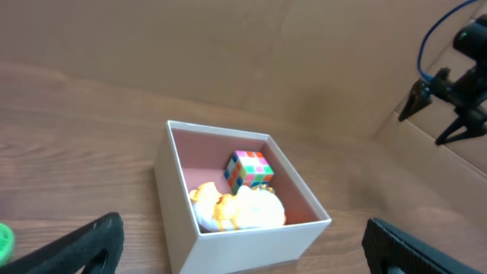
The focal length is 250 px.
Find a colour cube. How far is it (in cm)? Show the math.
Position in the image: (249, 171)
Edge pixels: (224, 175), (267, 163)
Size in the image = √((267 - 224)² + (175 - 163)²) = 45 px
Actual size ≈ 7.9 cm
Depth = focal length · actual size / size in the image = 250 · 7.9 / 45 = 43.9 cm
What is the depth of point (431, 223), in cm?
63.8
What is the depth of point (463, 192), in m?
0.791
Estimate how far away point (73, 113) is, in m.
0.425
